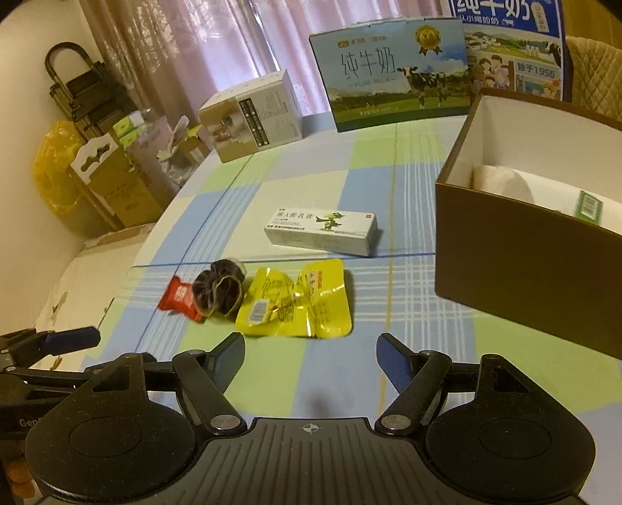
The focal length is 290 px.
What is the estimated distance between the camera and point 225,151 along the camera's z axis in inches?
21.85

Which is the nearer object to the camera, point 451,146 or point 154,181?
point 451,146

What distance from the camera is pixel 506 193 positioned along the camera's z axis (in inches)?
9.27

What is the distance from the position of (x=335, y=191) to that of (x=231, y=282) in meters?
0.20

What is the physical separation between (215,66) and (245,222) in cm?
136.9

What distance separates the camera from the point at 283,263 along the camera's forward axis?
33.1cm

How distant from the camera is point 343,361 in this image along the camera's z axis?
0.767 ft

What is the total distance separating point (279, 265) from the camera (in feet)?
1.09

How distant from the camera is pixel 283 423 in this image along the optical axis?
5.7 centimetres

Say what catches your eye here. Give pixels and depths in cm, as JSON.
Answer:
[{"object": "brown box", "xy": [517, 249], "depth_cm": 15.3}]

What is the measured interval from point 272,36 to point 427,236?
1391 mm

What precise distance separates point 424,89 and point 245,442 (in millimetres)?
567

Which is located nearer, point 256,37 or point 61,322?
point 61,322

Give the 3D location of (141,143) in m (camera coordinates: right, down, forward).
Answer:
(-0.707, -0.528, 0.989)

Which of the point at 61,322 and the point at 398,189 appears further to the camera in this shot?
the point at 61,322

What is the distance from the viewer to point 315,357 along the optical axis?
24.4 centimetres

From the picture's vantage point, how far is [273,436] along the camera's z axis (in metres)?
0.05

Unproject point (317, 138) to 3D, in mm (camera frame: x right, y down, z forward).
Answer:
(15, -253, 524)
